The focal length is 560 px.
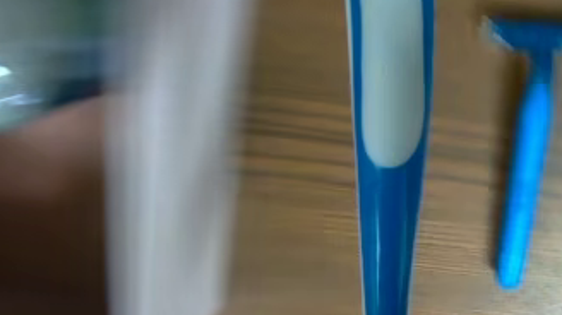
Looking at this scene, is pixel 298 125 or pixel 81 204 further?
pixel 81 204

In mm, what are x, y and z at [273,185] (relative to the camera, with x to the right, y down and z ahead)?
(-2, 13, 258)

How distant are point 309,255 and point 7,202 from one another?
0.15 meters

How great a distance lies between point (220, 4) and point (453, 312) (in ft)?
0.56

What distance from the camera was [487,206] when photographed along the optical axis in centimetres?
23.5

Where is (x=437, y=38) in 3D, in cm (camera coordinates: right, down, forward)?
(6.5, -4.9, 22.3)

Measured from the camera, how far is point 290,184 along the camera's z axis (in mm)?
256

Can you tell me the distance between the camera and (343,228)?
25.5cm

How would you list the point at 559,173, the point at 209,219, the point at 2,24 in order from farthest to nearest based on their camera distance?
the point at 209,219, the point at 559,173, the point at 2,24

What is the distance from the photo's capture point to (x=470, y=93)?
225mm

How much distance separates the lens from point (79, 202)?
0.934 ft

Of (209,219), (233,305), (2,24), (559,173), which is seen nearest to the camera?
(2,24)

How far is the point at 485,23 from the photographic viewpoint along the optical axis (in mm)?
216

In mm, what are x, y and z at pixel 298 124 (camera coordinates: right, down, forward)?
(9, -15, 248)

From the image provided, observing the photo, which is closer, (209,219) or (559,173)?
(559,173)

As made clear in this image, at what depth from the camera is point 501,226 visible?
0.24m

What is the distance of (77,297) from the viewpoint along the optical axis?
0.29 m

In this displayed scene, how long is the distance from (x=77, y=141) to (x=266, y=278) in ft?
0.35

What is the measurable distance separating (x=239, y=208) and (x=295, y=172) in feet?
0.11

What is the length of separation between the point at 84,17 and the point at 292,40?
0.10 meters

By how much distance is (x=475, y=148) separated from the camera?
230mm

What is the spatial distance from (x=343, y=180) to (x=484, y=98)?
7.1cm
